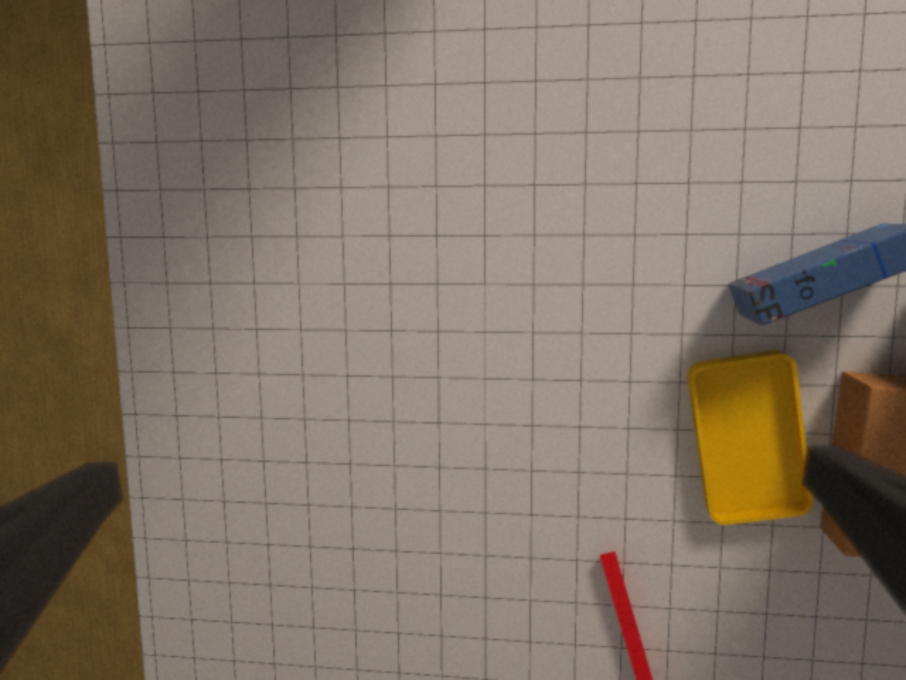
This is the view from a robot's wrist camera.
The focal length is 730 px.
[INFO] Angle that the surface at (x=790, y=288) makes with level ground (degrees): 0°
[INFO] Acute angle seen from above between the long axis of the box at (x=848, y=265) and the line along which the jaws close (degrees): 22°
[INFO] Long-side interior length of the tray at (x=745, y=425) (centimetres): 8 centimeters
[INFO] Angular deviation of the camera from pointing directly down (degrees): 12°
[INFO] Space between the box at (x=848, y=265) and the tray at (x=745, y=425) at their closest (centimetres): 2 centimeters
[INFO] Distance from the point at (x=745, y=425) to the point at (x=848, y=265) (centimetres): 9 centimeters
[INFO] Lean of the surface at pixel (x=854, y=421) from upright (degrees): 0°
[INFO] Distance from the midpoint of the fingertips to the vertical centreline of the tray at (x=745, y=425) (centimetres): 13 centimeters
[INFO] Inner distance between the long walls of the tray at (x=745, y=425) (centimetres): 4 centimeters
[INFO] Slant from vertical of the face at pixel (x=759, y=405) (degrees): 90°
